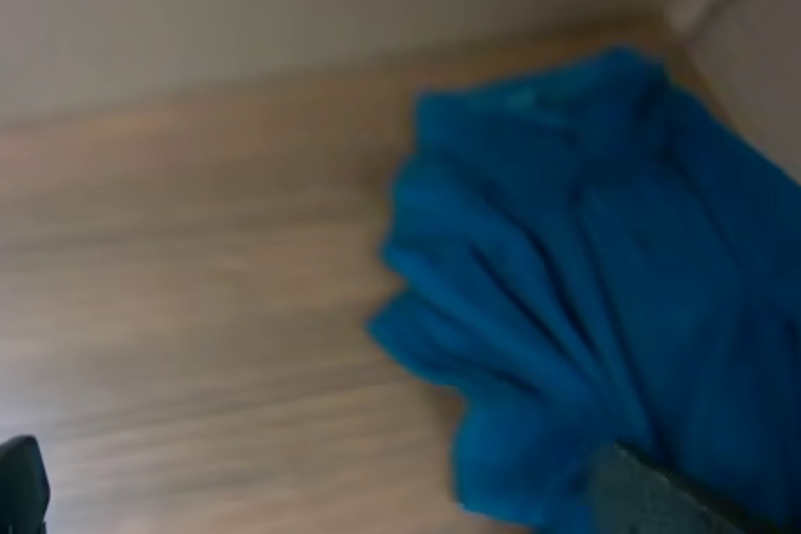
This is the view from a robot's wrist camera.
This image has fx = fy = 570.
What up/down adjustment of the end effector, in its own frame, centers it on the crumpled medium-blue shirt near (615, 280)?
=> It's 8.9 centimetres down.
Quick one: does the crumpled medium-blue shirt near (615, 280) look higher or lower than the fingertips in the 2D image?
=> In the 2D image, the crumpled medium-blue shirt near (615, 280) appears higher than the fingertips.
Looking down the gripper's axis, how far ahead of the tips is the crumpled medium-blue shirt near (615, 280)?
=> Roughly 25.0 centimetres.
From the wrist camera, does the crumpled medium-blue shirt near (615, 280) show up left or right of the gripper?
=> Right, as far as I can tell.
